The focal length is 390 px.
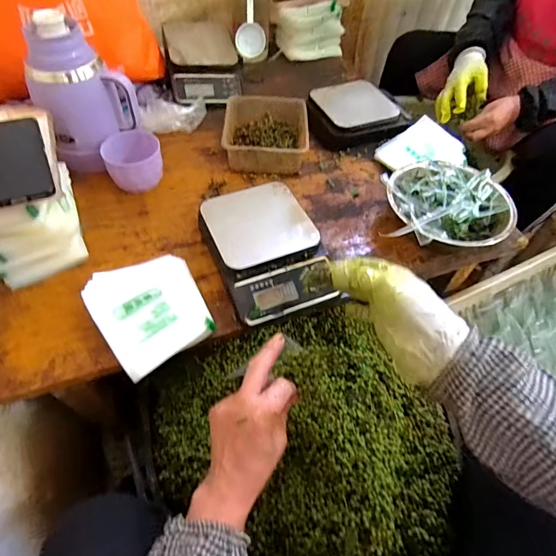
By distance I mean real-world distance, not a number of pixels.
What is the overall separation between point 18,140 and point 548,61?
1.092m

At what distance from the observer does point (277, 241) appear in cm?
54.5

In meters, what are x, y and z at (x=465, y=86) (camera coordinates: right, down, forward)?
(0.419, -0.428, 0.862)

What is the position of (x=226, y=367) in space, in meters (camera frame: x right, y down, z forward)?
(-0.072, 0.123, 0.532)

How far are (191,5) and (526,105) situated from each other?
0.811 m

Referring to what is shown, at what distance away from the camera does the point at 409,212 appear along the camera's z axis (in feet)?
1.866

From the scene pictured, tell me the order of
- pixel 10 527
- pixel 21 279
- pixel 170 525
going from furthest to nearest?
pixel 21 279
pixel 10 527
pixel 170 525

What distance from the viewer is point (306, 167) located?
0.725m

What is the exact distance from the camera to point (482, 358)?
11.89 inches

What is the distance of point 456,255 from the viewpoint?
0.604 meters

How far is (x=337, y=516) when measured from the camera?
16.99 inches

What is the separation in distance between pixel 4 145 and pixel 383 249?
0.550 meters

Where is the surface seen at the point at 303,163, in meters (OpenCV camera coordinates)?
(0.048, -0.216, 0.727)

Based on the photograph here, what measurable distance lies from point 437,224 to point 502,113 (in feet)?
1.592

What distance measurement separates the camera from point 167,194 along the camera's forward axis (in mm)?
660

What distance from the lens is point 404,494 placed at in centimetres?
48.2

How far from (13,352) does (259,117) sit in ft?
1.930

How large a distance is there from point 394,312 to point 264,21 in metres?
0.869

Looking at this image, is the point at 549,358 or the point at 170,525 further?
the point at 549,358

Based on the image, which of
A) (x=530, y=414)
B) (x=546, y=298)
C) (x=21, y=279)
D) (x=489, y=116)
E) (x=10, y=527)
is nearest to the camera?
(x=530, y=414)

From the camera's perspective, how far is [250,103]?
29.76 inches

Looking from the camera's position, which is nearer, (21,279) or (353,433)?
(353,433)

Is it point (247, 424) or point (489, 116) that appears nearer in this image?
point (247, 424)
